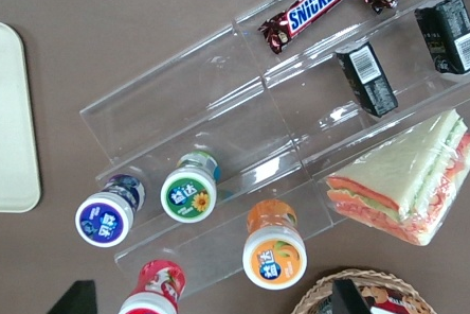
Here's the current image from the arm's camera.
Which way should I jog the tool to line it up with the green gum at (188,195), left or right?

Left.

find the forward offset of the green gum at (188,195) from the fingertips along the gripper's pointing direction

24.8 centimetres.

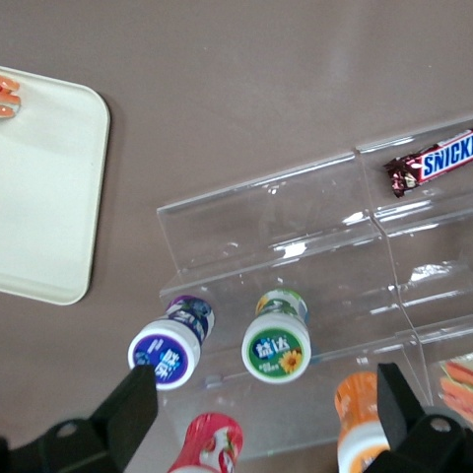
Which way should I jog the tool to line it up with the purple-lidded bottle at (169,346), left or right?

Left.

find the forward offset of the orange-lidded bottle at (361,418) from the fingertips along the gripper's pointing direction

10.3 centimetres.

